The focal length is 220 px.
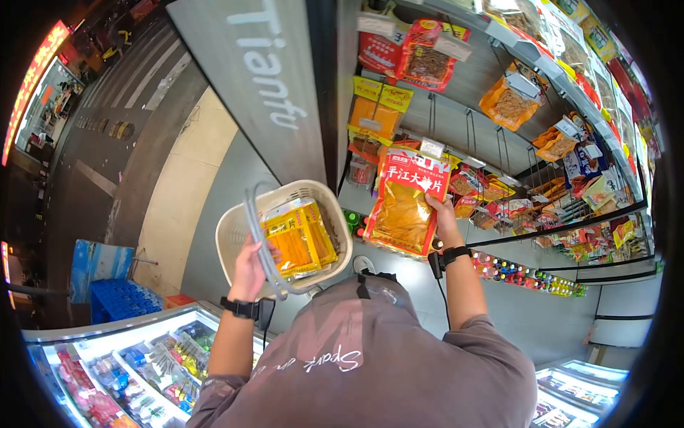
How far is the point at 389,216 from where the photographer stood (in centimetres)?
51.5

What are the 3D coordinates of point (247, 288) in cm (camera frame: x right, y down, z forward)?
(-18.3, 14.6, 38.5)

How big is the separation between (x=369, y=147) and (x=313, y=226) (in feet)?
1.709

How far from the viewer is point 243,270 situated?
1.238 feet

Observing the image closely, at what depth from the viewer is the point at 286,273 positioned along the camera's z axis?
709 millimetres

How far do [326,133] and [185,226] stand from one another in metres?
2.070

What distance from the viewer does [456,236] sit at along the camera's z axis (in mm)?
469

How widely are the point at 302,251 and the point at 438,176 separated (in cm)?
47.1

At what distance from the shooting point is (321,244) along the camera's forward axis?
740 mm

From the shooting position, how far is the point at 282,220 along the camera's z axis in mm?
733

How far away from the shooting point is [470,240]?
1.341 metres

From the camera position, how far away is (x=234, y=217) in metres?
0.694

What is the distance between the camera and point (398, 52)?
0.477 meters

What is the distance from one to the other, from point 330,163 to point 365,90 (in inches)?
11.93

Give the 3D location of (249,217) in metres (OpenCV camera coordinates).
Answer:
(-0.206, 0.009, 0.460)

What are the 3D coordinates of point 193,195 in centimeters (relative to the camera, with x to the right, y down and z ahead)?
(-175.9, -21.4, 218.4)

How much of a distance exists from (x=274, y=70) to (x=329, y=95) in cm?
11.9

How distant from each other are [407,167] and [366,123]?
154 millimetres
